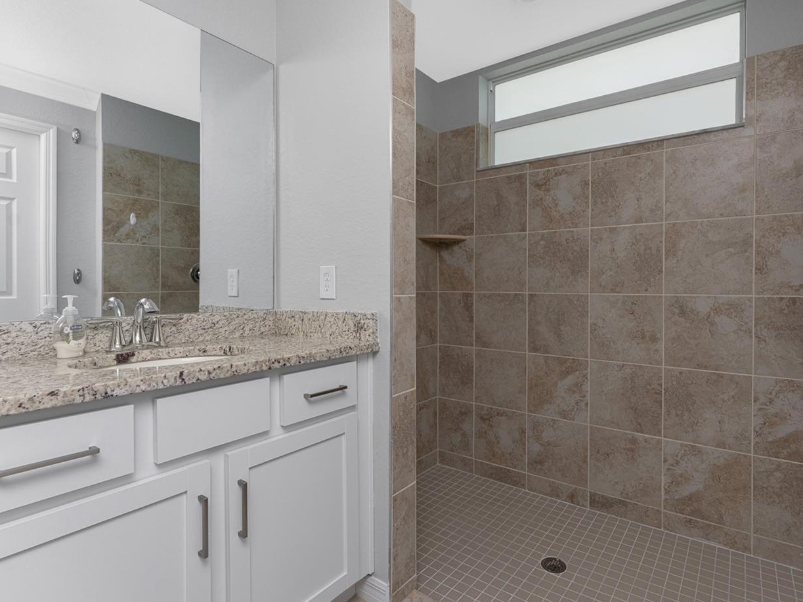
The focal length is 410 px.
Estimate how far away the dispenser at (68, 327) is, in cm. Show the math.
Endpoints: (70, 295), (70, 358)
Physical size ≈ 16.9 cm
Apparent size = 358 − 295 = 63 px
Distance from the camera = focal length × physical size / apparent size = 410 × 16.9 / 63 = 110.0 cm
